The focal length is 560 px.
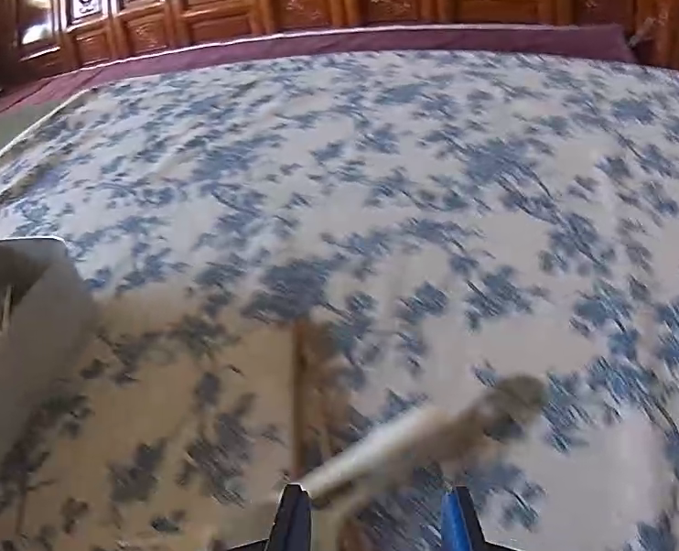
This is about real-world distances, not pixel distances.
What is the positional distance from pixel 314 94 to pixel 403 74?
0.103m

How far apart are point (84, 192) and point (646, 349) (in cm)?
48.1

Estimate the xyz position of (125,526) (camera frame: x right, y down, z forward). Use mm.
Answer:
(-99, 110, 225)

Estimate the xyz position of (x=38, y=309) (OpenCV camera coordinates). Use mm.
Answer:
(-174, 14, 293)

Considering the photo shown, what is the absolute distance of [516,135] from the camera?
0.456 m

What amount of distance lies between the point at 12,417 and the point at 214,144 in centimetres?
33.6

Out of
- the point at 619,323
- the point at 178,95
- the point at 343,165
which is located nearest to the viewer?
the point at 619,323

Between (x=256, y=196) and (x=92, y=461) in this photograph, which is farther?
(x=256, y=196)

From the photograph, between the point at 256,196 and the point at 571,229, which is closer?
the point at 571,229

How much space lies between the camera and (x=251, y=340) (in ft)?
1.005

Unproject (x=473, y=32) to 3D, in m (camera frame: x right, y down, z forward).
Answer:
(0.276, -0.533, 1.116)

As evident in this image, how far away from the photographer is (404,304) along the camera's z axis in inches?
12.20

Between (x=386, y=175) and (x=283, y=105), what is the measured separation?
8.20 inches

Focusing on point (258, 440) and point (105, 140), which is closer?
point (258, 440)

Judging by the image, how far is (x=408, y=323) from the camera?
298 mm

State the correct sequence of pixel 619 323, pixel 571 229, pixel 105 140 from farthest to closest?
1. pixel 105 140
2. pixel 571 229
3. pixel 619 323

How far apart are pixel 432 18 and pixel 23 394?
1.220 m

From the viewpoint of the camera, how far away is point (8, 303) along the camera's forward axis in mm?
360

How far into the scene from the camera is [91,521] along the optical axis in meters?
0.229

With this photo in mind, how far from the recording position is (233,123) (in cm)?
56.6

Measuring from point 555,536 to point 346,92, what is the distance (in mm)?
498

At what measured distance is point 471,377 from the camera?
0.262m

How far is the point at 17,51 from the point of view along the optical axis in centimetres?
165.7
